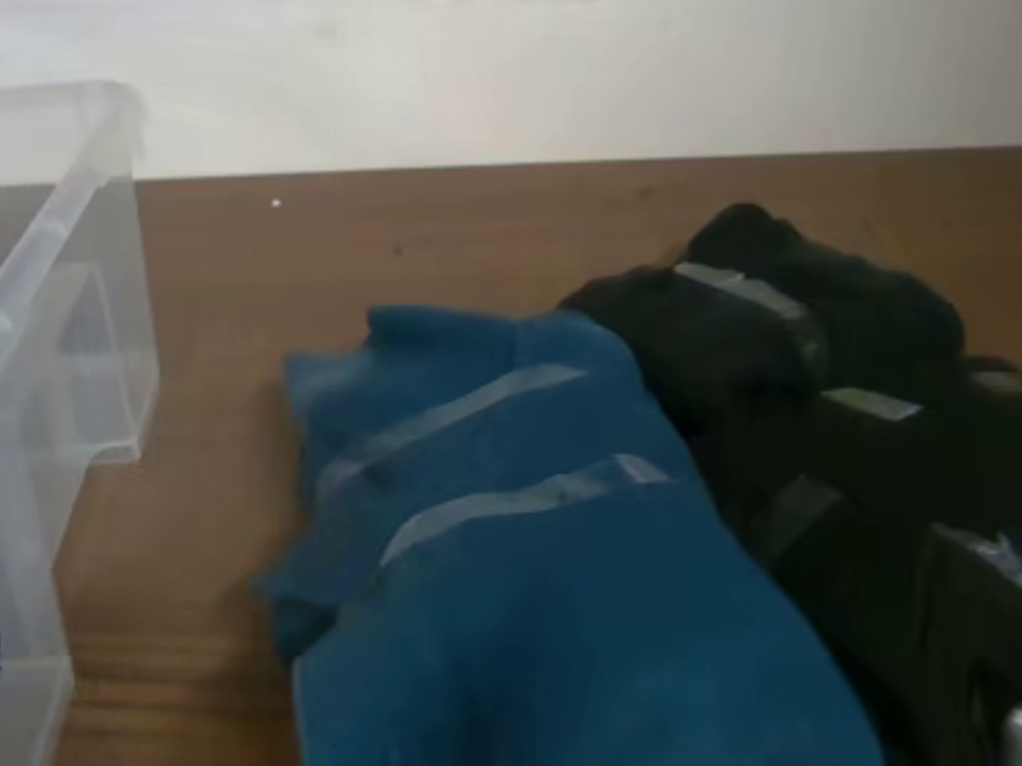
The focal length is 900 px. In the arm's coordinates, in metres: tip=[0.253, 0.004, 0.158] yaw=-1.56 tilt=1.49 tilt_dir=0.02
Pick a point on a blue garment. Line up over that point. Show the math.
Blue garment: at (530, 615)
Going straight down, the gripper lands: below the picture
Gap right in the picture ≈ 0.021 m
Gap up in the picture ≈ 0.071 m
Picture right, in the arm's axes = (cos(yaw), sin(yaw)) = (cos(-1.56), sin(-1.56)) = (0.011, -1.000)
Picture up, in the arm's axes = (-sin(yaw), cos(yaw)) = (1.000, 0.011)
Move = gap right × picture right + gap up × picture up = 0.021 × (0.011, -1.000) + 0.071 × (1.000, 0.011) = (0.071, -0.020) m
Goal = tip + move = (0.253, 0.004) + (0.071, -0.020) = (0.324, -0.016) m
Length of the move = √(0.071² + (-0.020)²) = 0.074 m
Lined up before moving (within 0.02 m)? 0.074 ≥ 0.02, so no
